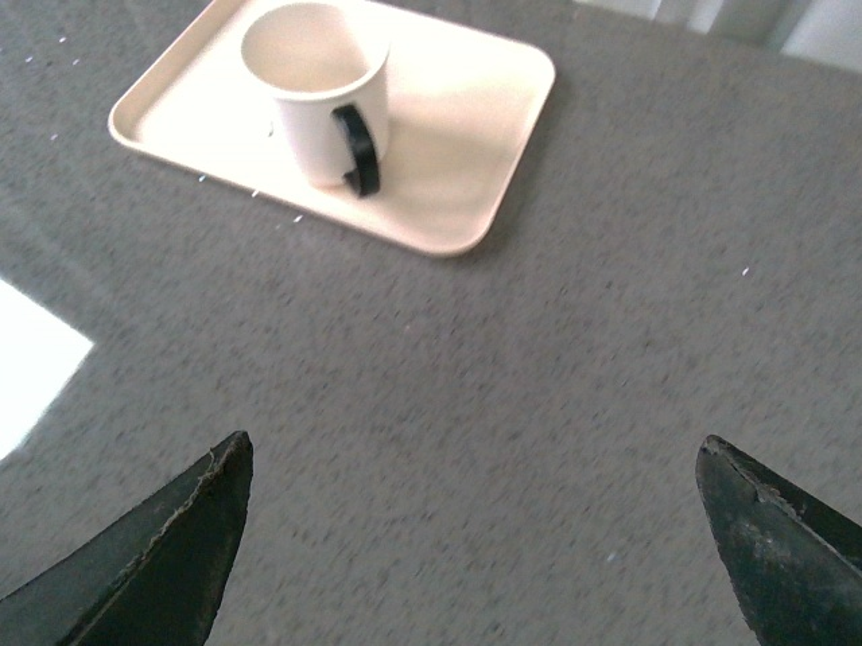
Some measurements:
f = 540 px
### In top-left-origin pixel coordinates, is the y of the mug minus the y of the handle positive or negative?
Negative

### Which edge of the image, right or left, is the gripper closer to than the mug is?
Right

### To bring the handle and the gripper together by moving only the gripper, which way should it go in the camera view: right or left?
Left

